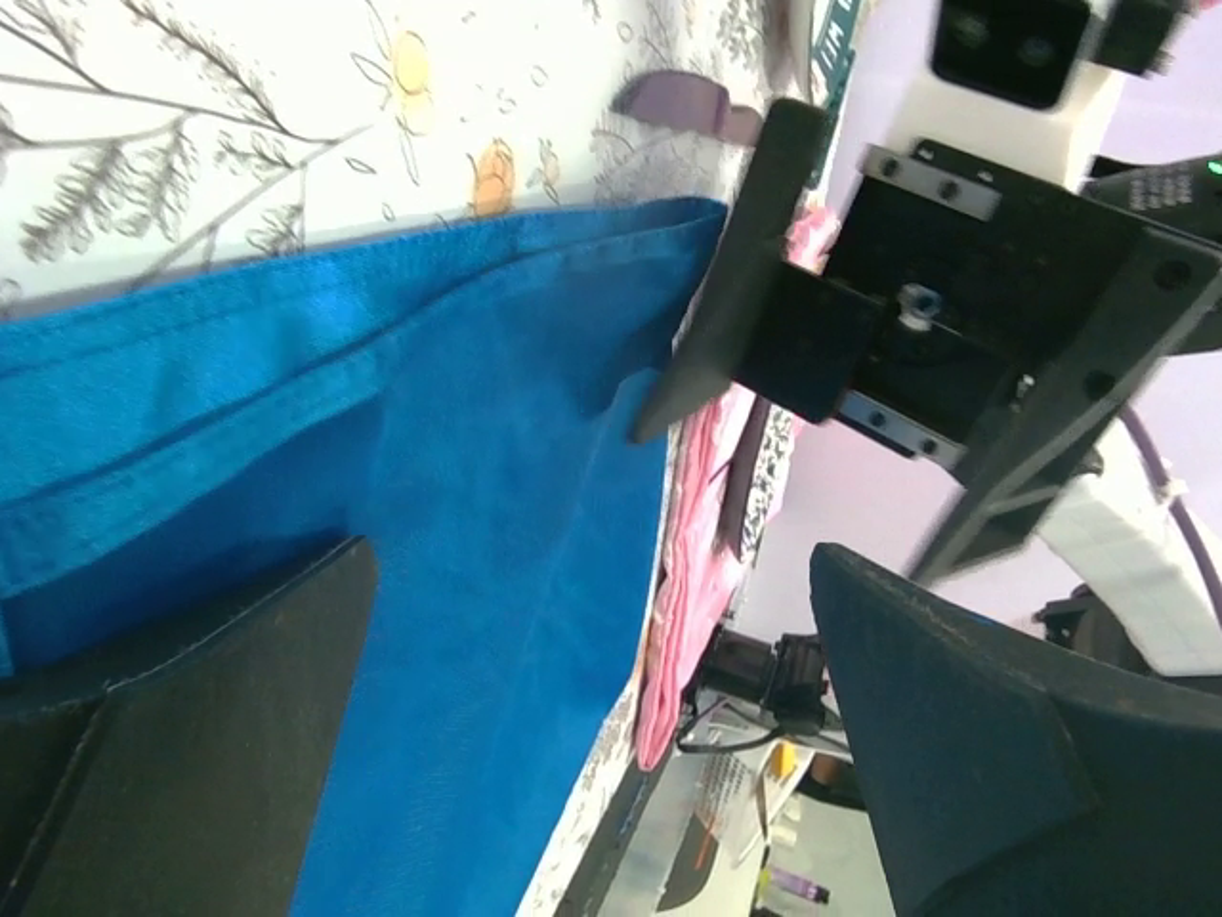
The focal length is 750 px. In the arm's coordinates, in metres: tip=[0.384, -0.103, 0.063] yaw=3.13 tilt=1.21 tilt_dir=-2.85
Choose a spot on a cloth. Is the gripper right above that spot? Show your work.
Cloth: pixel (430, 392)
Where the gripper would land: (403, 505)
Offset right in the picture ≈ 0.014 m
Offset up in the picture ≈ 0.022 m
Picture right, in the arm's axes = (cos(yaw), sin(yaw)) = (cos(3.13), sin(3.13)) = (-1.000, 0.012)
Picture up, in the arm's axes = (-sin(yaw), cos(yaw)) = (-0.012, -1.000)
Move = offset right × picture right + offset up × picture up = 0.014 × (-1.000, 0.012) + 0.022 × (-0.012, -1.000) = (-0.014, -0.022) m
New position = tip + move = (0.384, -0.103) + (-0.014, -0.022) = (0.370, -0.125) m
Distance to move = √((-0.014)² + (-0.022)²) = 0.026 m
Lined up (within 0.02 m)? 0.026 ≥ 0.02, so no
